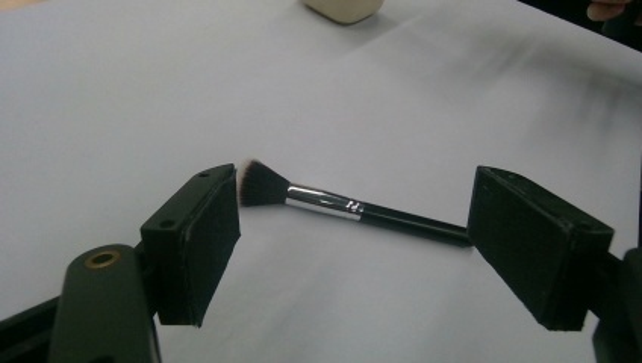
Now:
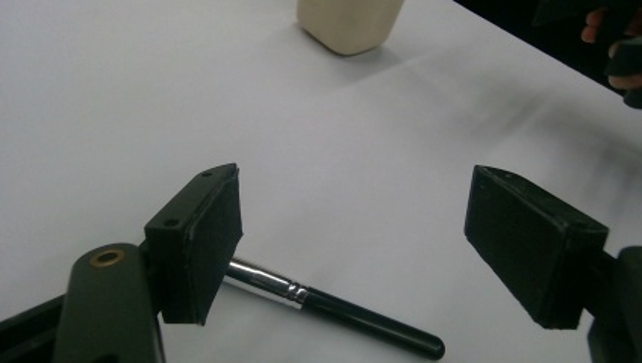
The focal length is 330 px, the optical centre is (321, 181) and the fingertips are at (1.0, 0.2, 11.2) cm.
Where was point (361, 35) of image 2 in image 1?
[359, 3]
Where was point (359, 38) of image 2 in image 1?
[358, 6]
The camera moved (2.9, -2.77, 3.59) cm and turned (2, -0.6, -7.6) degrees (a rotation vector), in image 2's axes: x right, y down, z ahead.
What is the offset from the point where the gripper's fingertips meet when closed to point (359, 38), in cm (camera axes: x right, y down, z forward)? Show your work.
Same point in image 1: (358, 6)
Lens distortion: small
Corrected for the turn = (358, 6) rotated by (-2, 0.6, 7.6) degrees = (383, 27)
Parallax in x = 383 - 359 = 24 px
Pixels from centre = 383 - 321 = 62 px
Depth = (focal length · move right - pixels from centre · move ahead) / parallax = (330 · 2.9 - 62 · 3.59) / 24 = (957 - 222.58) / 24 = 734.42 / 24 = 30.6 cm
Right of the camera ≈ 3.6 cm
Down from the camera ≈ -13.4 cm
Offset = (right, down, depth) - fingertips = (3.6, -13.4, 30.6) - (1.0, 0.2, 11.2) = (2.6, -13.6, 19.4) cm
Between the fingers? no
